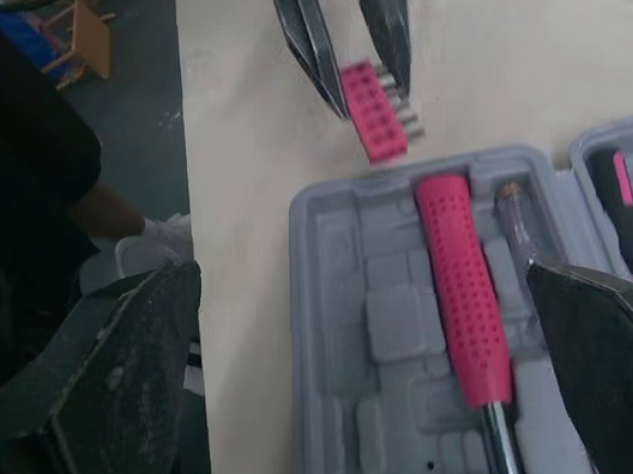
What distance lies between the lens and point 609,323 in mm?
70

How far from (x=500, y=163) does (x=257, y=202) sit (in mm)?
135

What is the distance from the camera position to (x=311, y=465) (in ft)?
0.553

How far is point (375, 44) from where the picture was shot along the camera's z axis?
8.27 inches

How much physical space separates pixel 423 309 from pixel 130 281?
13.5 cm

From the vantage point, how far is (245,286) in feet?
0.818

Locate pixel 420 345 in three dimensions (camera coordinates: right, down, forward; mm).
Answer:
(40, 42, 182)

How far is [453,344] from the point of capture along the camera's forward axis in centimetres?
18.0

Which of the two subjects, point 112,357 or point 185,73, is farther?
point 185,73

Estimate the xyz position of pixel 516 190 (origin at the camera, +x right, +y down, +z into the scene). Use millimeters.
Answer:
(87, -20, 203)

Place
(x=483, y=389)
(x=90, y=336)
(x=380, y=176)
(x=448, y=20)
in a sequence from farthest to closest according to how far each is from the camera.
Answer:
(x=448, y=20) > (x=380, y=176) > (x=483, y=389) > (x=90, y=336)

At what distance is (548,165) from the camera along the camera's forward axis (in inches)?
7.80

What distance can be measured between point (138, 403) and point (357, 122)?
0.517 ft

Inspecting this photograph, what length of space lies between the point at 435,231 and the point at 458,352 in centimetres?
5.3

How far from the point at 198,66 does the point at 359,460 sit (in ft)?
0.975

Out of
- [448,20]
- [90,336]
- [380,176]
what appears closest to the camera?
[90,336]

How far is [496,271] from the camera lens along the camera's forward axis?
19.4 centimetres

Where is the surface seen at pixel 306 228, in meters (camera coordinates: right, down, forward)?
(-0.005, -0.004, 0.215)

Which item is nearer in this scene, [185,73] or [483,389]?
[483,389]

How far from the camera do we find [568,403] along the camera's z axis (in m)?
0.083

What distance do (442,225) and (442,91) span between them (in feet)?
0.376

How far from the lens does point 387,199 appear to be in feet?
0.722

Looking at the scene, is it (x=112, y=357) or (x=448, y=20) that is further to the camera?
(x=448, y=20)
